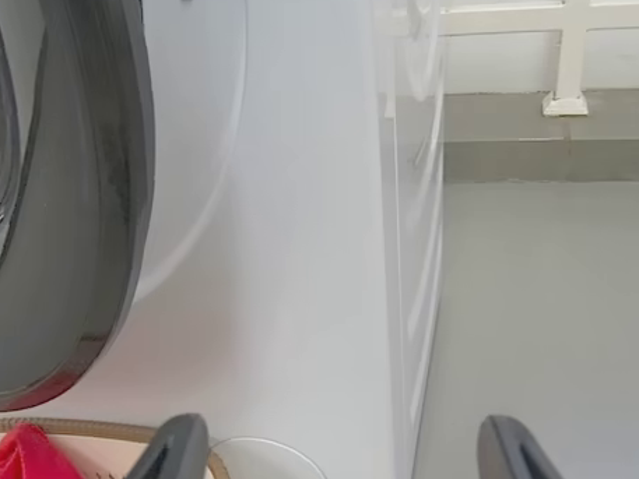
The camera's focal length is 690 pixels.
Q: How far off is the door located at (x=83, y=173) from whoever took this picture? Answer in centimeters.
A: That's 26.9 centimeters.
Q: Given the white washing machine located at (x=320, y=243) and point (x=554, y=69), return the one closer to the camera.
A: That's the white washing machine located at (x=320, y=243).
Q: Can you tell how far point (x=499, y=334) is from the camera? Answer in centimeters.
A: That's 76.0 centimeters.
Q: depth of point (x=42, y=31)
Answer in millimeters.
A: Approximately 242 millimeters.
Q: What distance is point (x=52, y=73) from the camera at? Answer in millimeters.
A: Roughly 251 millimeters from the viewpoint.
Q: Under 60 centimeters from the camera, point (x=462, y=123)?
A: nope
